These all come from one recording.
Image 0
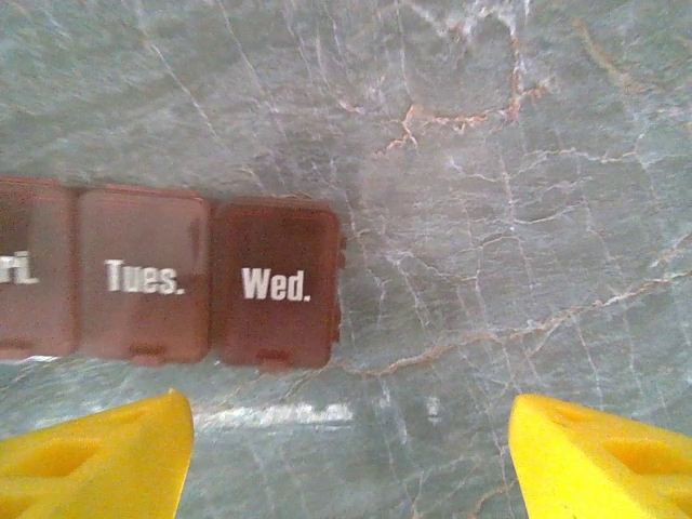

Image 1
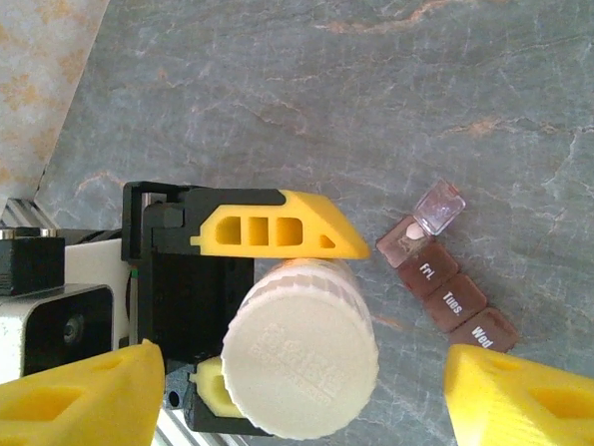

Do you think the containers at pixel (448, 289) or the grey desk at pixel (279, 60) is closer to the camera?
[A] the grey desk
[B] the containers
[B] the containers
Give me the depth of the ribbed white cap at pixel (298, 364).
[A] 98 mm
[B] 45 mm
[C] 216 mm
[A] 98 mm
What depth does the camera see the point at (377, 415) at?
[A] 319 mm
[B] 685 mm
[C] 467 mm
[A] 319 mm
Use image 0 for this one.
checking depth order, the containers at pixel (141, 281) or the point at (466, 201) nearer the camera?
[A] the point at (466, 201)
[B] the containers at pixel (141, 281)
[B] the containers at pixel (141, 281)
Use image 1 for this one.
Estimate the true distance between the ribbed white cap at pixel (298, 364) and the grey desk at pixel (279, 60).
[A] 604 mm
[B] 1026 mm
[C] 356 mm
[C] 356 mm
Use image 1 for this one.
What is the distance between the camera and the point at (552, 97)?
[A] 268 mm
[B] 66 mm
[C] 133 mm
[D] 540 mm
[A] 268 mm
